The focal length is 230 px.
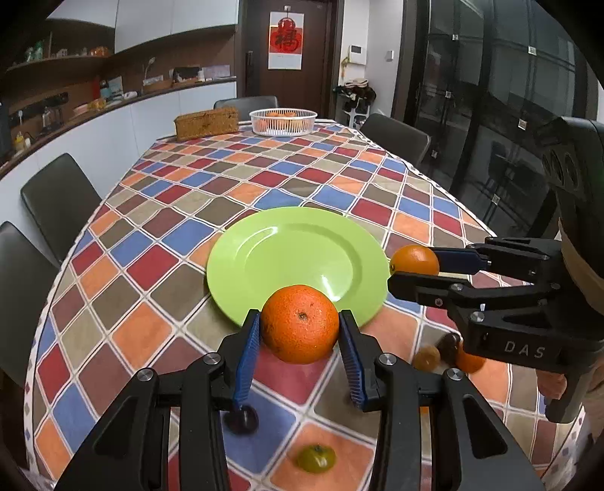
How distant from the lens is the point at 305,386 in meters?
0.18

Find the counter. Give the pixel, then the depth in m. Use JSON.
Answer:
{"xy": [119, 129], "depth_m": 1.075}

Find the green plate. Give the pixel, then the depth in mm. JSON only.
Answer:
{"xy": [287, 257], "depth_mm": 295}

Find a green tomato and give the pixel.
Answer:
(316, 459)

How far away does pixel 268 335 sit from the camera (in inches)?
4.04

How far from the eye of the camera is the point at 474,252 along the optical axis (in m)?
0.12

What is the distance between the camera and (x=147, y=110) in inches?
49.57

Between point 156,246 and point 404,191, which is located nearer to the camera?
point 156,246

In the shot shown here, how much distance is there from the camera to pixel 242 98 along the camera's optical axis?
3.385 feet

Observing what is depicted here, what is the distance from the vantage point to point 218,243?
0.28 meters

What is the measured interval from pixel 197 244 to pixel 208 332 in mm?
144

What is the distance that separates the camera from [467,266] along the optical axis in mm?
130

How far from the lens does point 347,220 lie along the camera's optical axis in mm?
335

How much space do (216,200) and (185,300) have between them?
0.22 meters

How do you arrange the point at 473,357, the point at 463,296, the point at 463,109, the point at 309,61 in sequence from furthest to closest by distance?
the point at 309,61
the point at 463,109
the point at 473,357
the point at 463,296

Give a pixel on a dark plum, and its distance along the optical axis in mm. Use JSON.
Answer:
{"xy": [241, 421], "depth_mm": 141}

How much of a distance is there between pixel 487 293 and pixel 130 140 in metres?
2.05

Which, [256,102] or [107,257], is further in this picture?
[256,102]

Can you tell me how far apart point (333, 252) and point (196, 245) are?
0.19 metres

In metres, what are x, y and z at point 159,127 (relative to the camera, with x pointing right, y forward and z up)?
(-1.116, 1.393, 1.034)

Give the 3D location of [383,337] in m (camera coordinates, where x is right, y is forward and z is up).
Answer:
(0.088, 0.222, -0.084)
